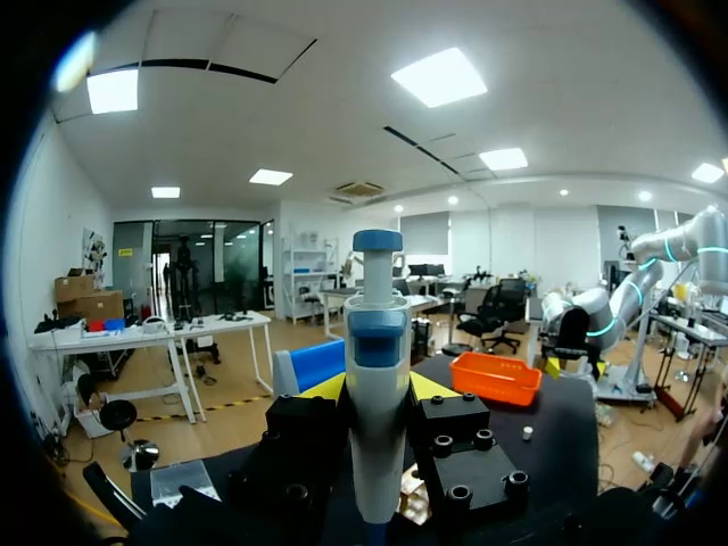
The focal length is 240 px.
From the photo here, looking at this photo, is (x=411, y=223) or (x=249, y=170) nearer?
(x=249, y=170)

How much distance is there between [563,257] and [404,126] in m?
4.20

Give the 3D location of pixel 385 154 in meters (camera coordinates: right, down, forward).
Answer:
(0.129, -1.738, 2.890)

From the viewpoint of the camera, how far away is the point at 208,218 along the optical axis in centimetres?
462.3

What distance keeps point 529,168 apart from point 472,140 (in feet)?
4.22

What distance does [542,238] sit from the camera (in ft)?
13.91

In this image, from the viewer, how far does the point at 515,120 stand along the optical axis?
1.71m

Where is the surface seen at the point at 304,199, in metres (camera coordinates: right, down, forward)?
(-1.596, -1.908, 5.041)

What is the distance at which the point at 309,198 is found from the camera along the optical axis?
4.97m

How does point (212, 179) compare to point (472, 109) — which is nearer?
point (472, 109)

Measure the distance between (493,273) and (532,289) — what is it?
1.29m

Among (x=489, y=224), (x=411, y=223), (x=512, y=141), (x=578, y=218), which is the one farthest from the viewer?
(x=411, y=223)

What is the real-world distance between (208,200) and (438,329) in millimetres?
5356

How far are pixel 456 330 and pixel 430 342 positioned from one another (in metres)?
0.66

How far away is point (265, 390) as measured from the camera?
1.96m

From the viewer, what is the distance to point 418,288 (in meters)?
5.69

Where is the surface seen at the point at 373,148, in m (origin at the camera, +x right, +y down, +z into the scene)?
(-0.021, -1.734, 2.735)

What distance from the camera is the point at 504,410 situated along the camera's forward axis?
1.807ft

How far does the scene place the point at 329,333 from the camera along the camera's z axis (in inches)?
147.24

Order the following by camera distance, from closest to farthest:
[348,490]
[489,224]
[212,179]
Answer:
[348,490] < [212,179] < [489,224]

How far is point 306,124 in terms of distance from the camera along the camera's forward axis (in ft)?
6.79

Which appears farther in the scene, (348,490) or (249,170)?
(249,170)

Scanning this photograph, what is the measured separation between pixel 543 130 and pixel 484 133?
71.3cm
